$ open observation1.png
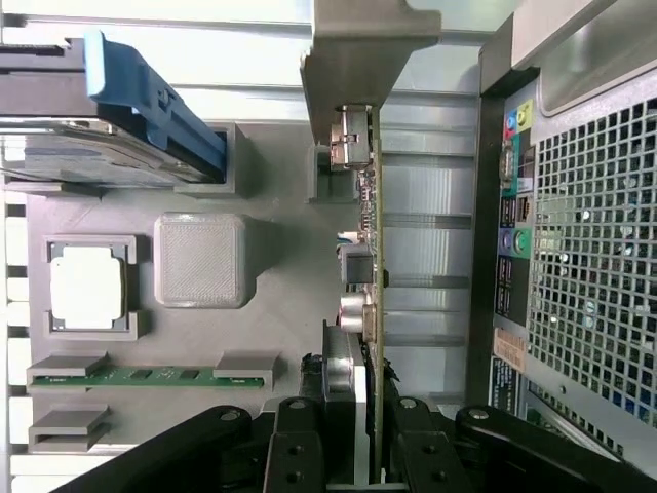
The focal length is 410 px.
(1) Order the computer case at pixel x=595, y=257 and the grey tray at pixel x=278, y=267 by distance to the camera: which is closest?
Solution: the computer case
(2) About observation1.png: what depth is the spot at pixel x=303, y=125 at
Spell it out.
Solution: two hundred fifty-six millimetres
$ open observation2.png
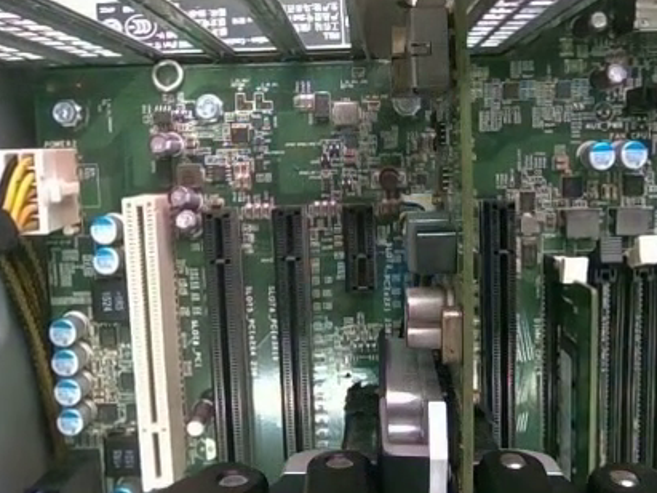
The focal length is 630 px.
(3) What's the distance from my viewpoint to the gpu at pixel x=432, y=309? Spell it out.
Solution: one hundred twenty-seven millimetres
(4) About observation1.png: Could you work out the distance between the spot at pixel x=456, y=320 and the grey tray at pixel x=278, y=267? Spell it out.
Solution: one hundred twenty-three millimetres
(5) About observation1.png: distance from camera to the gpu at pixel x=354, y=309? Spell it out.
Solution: one hundred thirty-eight millimetres
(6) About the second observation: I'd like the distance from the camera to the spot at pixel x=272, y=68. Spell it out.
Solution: one hundred eighty-four millimetres
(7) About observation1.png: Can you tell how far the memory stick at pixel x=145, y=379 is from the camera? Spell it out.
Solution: two hundred forty millimetres
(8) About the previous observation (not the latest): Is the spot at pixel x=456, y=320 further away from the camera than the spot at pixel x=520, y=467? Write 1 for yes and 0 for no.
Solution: 1
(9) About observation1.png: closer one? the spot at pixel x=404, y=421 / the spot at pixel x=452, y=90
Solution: the spot at pixel x=404, y=421
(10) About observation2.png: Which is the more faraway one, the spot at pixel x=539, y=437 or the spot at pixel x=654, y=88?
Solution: the spot at pixel x=539, y=437
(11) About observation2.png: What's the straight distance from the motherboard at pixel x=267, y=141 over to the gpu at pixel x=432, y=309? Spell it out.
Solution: eighty-three millimetres
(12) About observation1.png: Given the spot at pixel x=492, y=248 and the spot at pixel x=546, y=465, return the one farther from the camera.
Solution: the spot at pixel x=492, y=248
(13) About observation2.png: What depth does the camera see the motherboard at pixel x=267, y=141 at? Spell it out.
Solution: one hundred eighty-seven millimetres
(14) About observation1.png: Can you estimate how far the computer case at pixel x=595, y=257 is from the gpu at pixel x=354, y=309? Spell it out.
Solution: one hundred four millimetres
